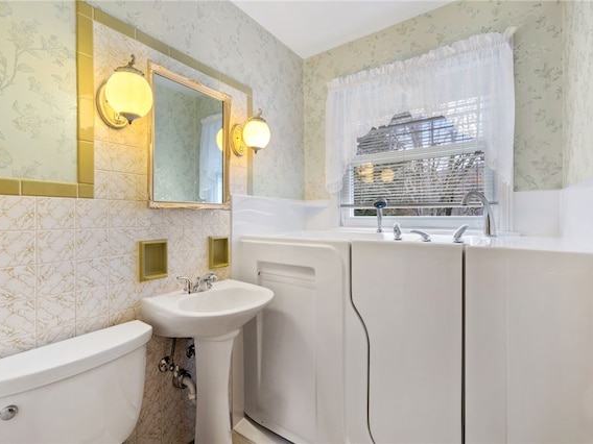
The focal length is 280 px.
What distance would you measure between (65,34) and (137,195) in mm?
622

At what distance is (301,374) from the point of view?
4.79 ft

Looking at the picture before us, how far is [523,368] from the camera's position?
3.22ft

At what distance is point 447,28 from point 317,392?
7.38 ft

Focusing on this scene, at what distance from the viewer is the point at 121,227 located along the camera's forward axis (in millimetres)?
1176

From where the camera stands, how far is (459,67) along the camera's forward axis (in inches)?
68.3

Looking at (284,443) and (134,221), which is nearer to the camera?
(134,221)

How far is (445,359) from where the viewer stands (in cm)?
111

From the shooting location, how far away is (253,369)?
5.41 ft

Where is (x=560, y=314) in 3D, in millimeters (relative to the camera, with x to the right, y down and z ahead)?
(852, 299, 927)

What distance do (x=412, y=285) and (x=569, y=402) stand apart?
57cm

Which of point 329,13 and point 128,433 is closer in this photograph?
point 128,433

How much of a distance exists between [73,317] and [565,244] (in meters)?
1.87

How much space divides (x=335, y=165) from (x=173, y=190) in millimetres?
1239

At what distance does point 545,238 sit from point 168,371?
6.60 feet

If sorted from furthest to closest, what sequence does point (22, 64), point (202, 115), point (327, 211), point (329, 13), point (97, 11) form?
point (327, 211), point (329, 13), point (202, 115), point (97, 11), point (22, 64)

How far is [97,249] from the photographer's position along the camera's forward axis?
1103 mm

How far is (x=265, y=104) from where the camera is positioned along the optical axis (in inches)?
77.2

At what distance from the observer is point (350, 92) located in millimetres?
2113

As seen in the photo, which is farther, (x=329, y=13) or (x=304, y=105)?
(x=304, y=105)

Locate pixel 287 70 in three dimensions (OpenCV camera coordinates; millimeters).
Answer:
(-72, -1169, 2179)

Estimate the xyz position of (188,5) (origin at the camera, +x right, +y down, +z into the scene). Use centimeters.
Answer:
(-56, -112, 146)

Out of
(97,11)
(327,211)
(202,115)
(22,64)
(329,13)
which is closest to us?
(22,64)
